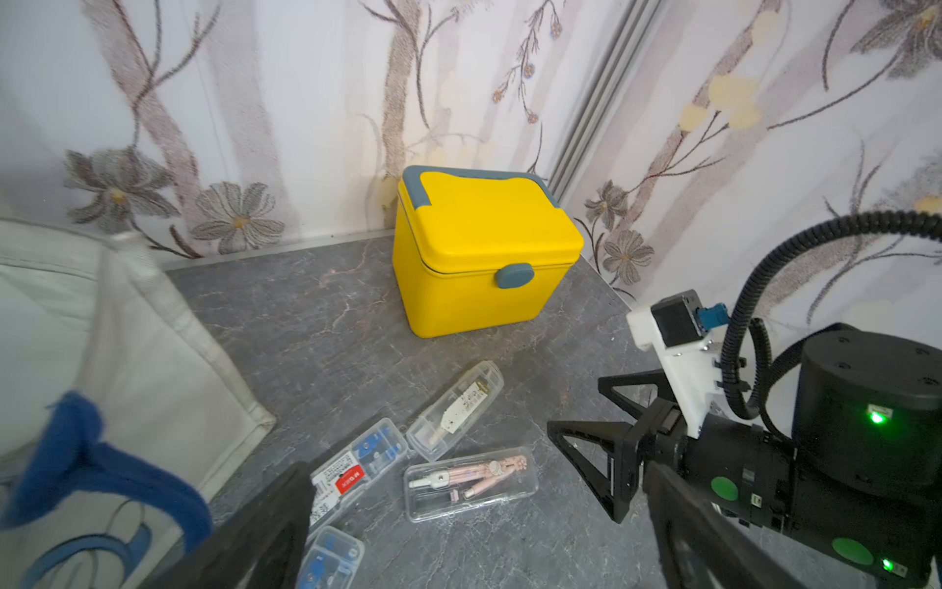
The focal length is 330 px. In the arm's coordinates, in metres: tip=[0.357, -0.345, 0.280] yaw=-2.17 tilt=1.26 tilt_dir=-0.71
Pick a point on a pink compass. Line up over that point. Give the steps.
Pink compass: at (471, 481)
Going straight down, the gripper lands at: (380, 581)
Gap right in the image: about 0.076 m
Gap up in the image: about 0.076 m
Image right, in the arm's axes = (cos(yaw), sin(yaw)) = (cos(-2.17), sin(-2.17)) = (-0.564, -0.826)
Image up, in the arm's axes = (-sin(yaw), cos(yaw)) = (0.826, -0.564)
Move = gap right * image right + gap up * image up = 0.076 * (-0.564, -0.826) + 0.076 * (0.826, -0.564) = (0.020, -0.106) m
New position = tip + move = (0.357, -0.345) + (0.020, -0.106) = (0.377, -0.451) m
Distance to move = sqrt(0.020^2 + (-0.106)^2) = 0.108 m
Lined up already (within 0.02 m)? 0.108 >= 0.02, so no
